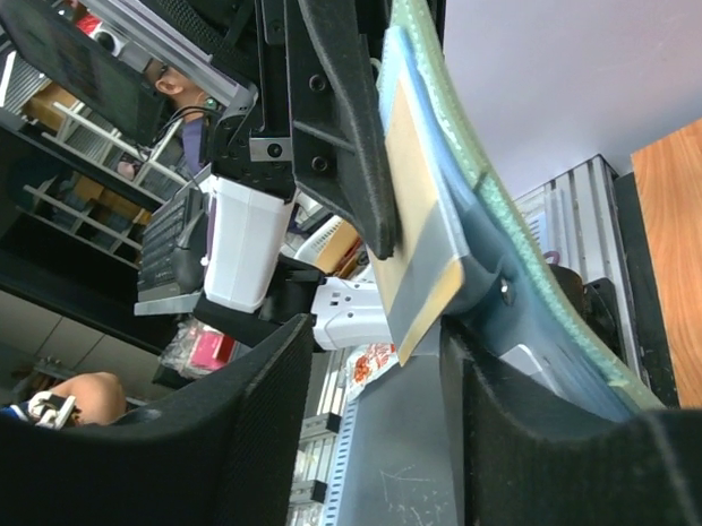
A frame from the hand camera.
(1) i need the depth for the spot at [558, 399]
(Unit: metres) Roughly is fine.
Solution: 0.08 metres
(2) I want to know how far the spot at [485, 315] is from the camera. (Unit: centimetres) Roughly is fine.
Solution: 11 centimetres
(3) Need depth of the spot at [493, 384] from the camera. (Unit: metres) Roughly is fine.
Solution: 0.09 metres
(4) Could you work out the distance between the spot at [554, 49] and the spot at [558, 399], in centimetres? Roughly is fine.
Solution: 58 centimetres
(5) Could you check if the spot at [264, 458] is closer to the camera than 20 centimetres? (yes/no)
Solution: yes
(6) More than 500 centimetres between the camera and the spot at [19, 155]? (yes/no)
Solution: no
